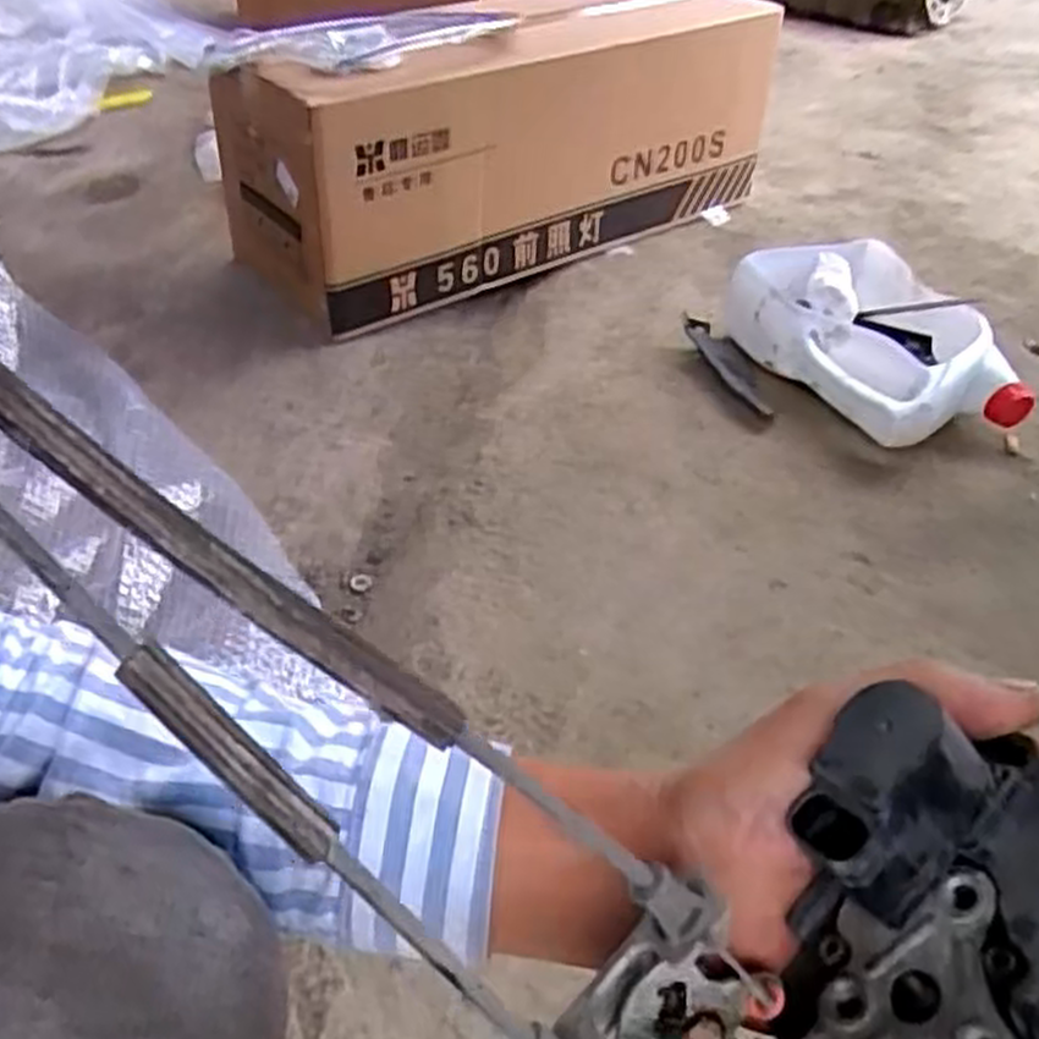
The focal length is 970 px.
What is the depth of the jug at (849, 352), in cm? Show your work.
Endpoints: (746, 255), (1012, 430)
Physical size: about 35.1 cm
Apparent size = sqrt((1012 - 746)^2 + (430 - 255)^2) = 318 px
Distance from the camera = focal length * physical size / apparent size = 970 * 35.1 / 318 = 107.1 cm
